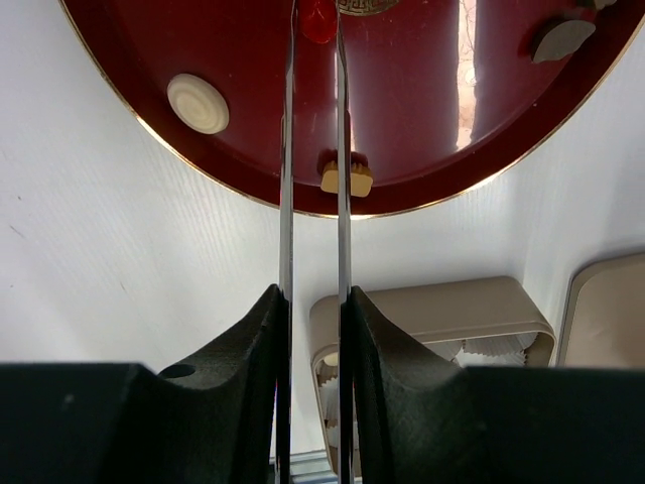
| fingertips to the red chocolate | 14.6 centimeters |
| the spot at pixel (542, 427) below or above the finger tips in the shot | Below |
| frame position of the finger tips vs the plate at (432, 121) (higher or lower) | Lower |
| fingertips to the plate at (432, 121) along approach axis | 13.8 centimeters |
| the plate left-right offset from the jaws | Right by 7.4 centimeters |
